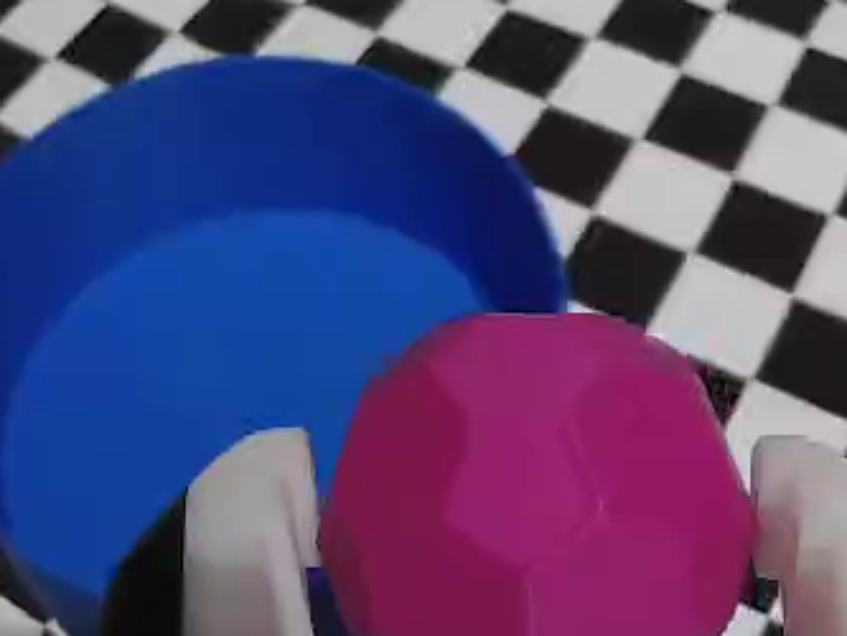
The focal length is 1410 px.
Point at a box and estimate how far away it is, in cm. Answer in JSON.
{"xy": [197, 326], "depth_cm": 24.1}
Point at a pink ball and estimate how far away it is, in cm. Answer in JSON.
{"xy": [540, 520], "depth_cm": 10.9}
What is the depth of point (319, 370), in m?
0.237
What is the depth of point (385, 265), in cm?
25.2
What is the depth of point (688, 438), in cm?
11.9
